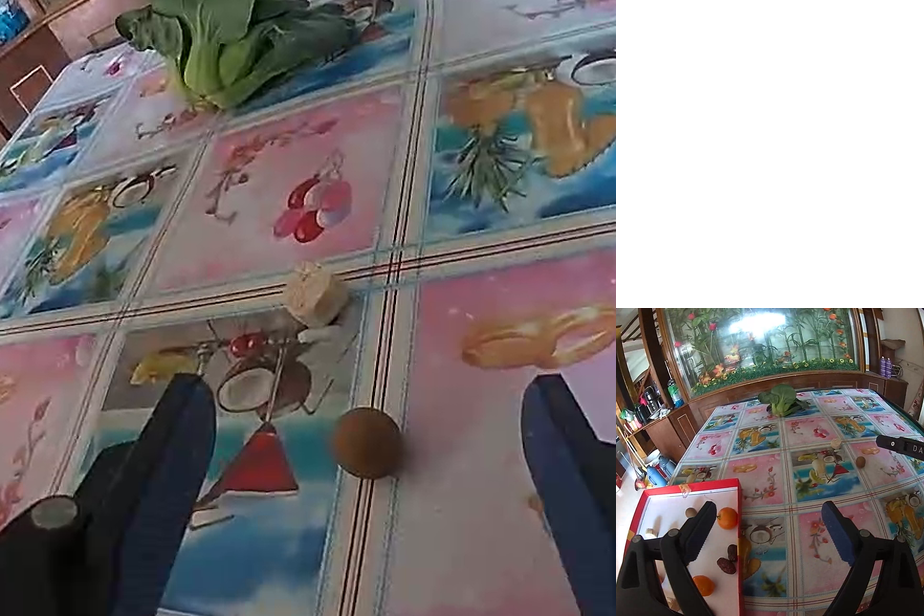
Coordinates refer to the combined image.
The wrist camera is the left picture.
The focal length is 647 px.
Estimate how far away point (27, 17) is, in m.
1.327
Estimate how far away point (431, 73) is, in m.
0.348
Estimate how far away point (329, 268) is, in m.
0.264
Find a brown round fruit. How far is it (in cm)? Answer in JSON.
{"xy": [368, 444], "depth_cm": 18.1}
